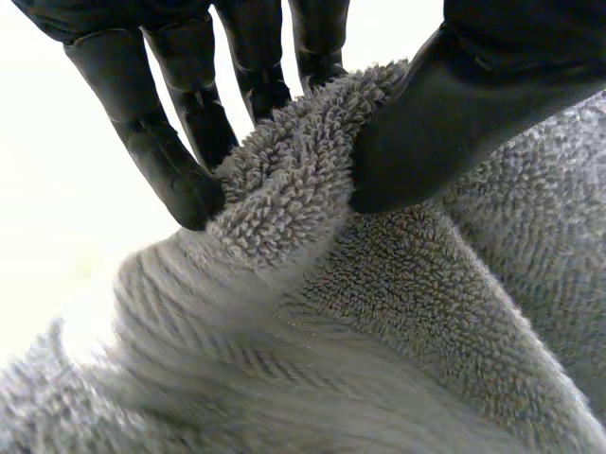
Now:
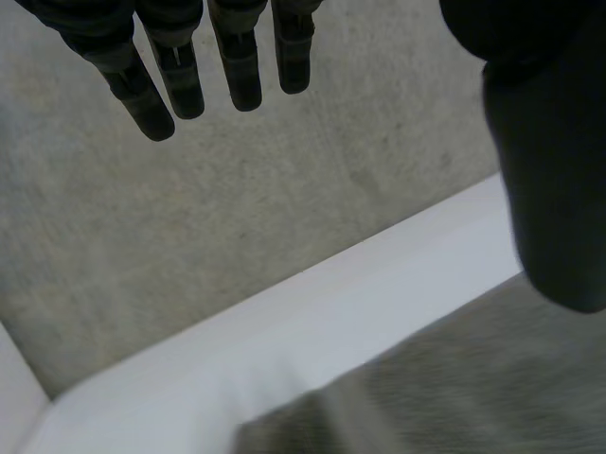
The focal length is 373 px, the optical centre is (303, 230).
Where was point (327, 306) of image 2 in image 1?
out of view
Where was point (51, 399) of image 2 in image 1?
out of view
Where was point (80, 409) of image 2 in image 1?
out of view
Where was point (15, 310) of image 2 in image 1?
out of view
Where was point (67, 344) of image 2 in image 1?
out of view
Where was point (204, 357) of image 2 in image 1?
out of view
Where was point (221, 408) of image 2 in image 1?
out of view
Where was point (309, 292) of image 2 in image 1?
out of view
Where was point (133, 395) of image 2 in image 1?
out of view
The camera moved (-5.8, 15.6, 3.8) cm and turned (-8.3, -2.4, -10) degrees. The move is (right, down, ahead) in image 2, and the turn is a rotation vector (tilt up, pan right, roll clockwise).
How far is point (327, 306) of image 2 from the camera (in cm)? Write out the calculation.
In image 1: out of view, so can't triangulate
Depth ≈ 49.3 cm
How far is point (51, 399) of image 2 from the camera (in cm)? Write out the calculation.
In image 1: out of view, so can't triangulate
Depth ≈ 53.3 cm
